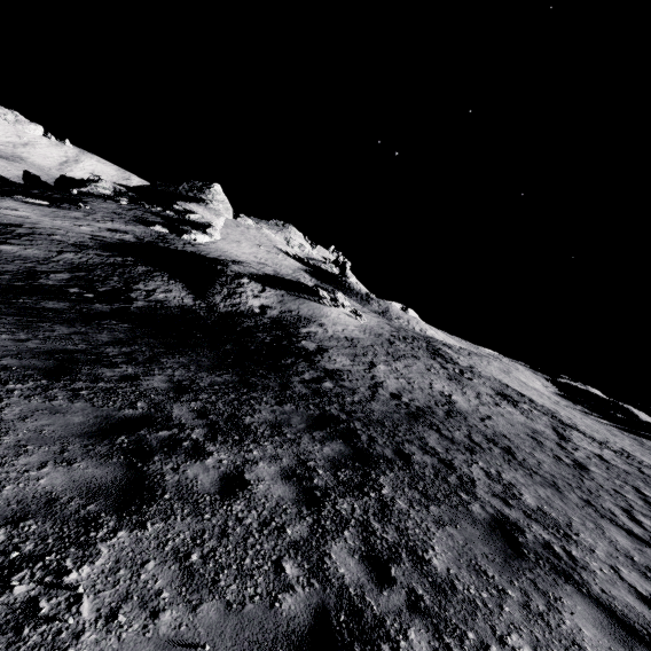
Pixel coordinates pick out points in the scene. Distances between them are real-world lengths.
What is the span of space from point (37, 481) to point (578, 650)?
557 cm

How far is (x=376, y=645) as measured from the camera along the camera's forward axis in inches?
112

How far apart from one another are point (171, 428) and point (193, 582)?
3.12 m

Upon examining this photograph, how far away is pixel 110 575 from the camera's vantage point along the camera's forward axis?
284cm

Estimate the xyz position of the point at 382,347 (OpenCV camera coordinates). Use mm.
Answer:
(3985, 1608, 25249)

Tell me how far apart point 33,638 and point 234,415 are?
4.90 m

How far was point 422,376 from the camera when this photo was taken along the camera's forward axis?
2026cm

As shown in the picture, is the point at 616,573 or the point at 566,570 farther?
the point at 616,573

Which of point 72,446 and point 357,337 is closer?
point 72,446

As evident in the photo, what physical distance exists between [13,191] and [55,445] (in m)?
53.1

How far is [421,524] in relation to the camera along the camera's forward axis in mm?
4993

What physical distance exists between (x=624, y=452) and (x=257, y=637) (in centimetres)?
2443

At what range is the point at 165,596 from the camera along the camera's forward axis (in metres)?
2.79

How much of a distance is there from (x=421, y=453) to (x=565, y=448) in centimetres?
945

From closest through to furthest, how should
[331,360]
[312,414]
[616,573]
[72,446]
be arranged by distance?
[72,446] < [616,573] < [312,414] < [331,360]

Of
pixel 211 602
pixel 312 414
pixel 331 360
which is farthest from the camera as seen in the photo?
pixel 331 360

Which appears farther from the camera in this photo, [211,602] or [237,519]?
[237,519]

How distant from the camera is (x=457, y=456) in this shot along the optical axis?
862cm

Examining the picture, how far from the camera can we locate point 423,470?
706 cm

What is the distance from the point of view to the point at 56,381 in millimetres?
6356

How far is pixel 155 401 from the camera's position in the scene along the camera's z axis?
6664 millimetres

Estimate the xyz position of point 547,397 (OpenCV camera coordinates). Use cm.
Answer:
(2213, 720, 3547)

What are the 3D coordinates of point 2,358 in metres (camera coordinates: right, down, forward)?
(-5.77, 0.60, 6.80)
